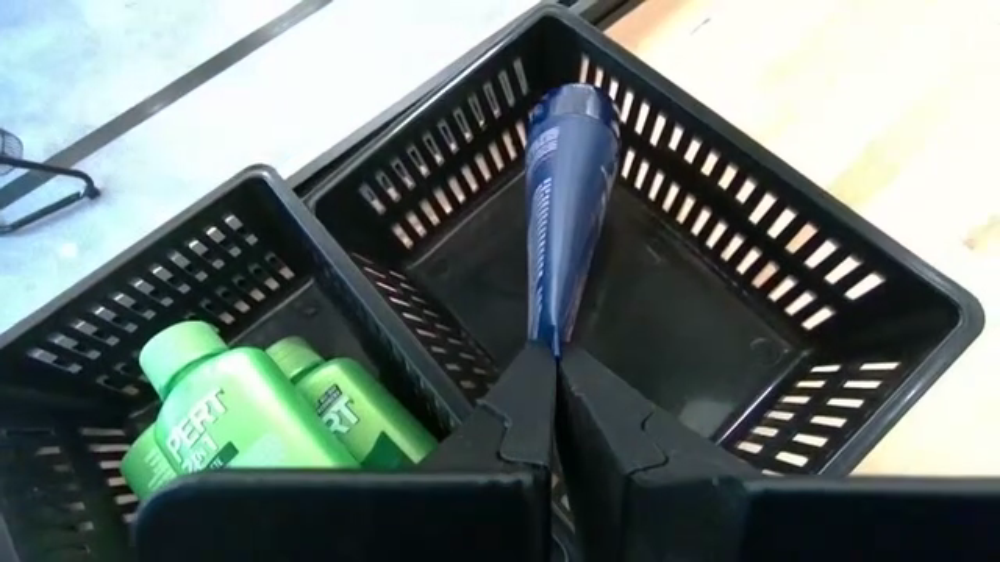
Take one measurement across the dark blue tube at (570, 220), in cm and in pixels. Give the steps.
Real size ≈ 1.9 cm
Opposite edges: (527, 217), (603, 223)
Apparent size = √((603 - 527)² + (223 - 217)²) = 76 px
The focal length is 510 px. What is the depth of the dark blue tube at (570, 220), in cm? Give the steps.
Depth = focal length × real size / apparent size = 510 × 1.9 / 76 = 12.8 cm
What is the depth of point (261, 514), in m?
0.04
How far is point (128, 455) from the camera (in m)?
0.16
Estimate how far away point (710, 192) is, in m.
0.17
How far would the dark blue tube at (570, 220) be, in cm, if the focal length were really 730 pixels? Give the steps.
Depth = focal length × real size / apparent size = 730 × 1.9 / 76 = 18.2 cm
